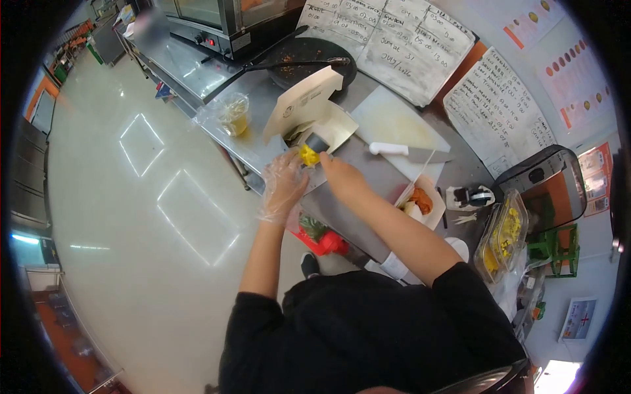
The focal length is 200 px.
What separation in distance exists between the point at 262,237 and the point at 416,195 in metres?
0.41

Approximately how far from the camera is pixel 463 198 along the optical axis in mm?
518

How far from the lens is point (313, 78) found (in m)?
0.40

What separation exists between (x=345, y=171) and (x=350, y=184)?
0.03 meters

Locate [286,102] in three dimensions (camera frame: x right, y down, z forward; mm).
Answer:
(-71, -207, 391)

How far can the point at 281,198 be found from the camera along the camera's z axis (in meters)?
0.41

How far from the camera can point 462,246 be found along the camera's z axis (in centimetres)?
51.9

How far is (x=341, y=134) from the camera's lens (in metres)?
0.55

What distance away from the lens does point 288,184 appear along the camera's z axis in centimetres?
41.3

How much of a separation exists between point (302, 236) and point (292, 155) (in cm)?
72.2

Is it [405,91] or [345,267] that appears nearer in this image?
[405,91]

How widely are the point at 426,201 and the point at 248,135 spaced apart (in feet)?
1.76

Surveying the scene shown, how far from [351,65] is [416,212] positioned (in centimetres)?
51.2

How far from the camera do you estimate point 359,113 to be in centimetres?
59.2

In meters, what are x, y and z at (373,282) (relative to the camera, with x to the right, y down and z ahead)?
(0.439, 0.672, 1.481)

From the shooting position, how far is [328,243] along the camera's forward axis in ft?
3.59

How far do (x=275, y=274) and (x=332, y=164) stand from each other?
0.849 feet

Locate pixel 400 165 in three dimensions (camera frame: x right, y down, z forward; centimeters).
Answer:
(23.8, -9.9, 55.2)

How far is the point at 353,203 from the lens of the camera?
1.197 feet
